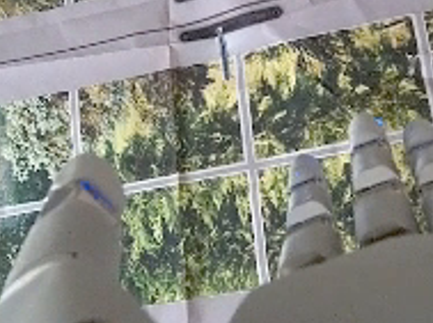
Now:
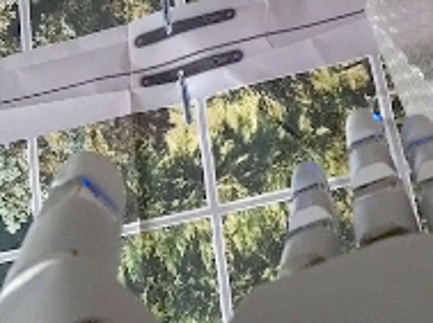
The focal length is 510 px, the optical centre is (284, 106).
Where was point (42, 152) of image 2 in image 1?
[83, 104]
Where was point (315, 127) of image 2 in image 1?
[354, 85]
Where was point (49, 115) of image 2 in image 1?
[89, 68]
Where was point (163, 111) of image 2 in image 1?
[201, 67]
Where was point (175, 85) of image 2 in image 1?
[213, 41]
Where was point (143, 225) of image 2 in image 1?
[180, 178]
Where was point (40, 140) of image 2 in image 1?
[81, 92]
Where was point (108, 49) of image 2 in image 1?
[149, 4]
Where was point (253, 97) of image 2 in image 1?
[291, 54]
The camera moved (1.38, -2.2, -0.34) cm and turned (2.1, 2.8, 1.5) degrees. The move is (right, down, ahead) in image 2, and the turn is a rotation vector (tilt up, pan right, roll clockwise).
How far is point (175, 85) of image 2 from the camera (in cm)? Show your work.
Same point in image 1: (213, 41)
Lens distortion: small, but non-square pixels can throw off triangulation
Estimated depth: about 57.0 cm
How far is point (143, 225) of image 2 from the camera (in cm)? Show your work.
Same point in image 1: (180, 178)
Lens distortion: small, but non-square pixels can throw off triangulation
Estimated depth: about 54.5 cm
